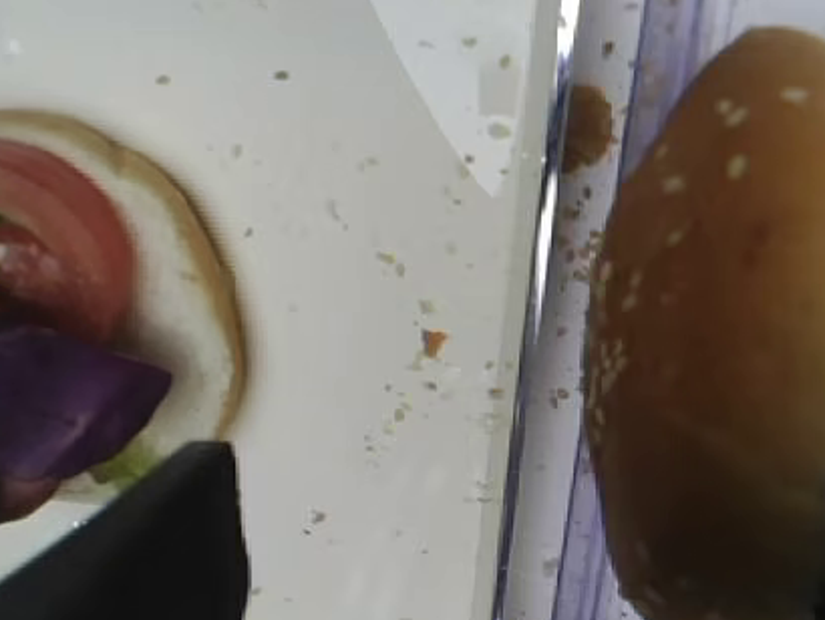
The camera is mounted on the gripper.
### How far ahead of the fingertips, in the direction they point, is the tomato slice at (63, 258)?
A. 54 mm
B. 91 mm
B.

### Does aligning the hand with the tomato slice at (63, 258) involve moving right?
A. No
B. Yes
A.

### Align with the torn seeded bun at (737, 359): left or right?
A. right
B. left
A.

